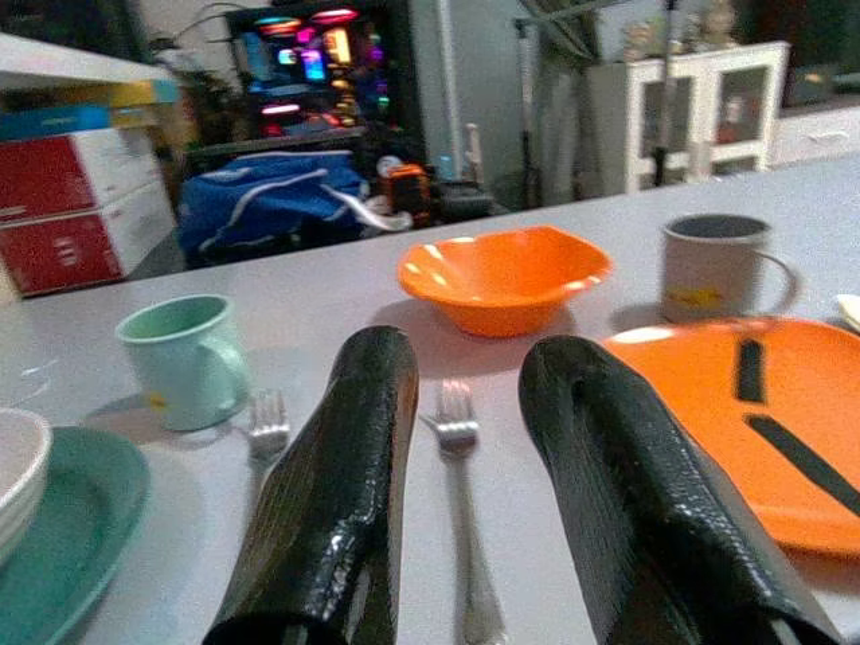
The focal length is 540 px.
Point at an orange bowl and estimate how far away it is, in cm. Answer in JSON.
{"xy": [500, 282], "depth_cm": 53.3}
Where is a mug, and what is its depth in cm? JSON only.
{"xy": [180, 341], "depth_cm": 35.4}
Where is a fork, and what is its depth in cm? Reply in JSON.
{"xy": [454, 423], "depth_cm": 34.8}
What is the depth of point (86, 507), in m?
0.299
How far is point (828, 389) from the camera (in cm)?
32.9
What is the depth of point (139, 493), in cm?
28.4
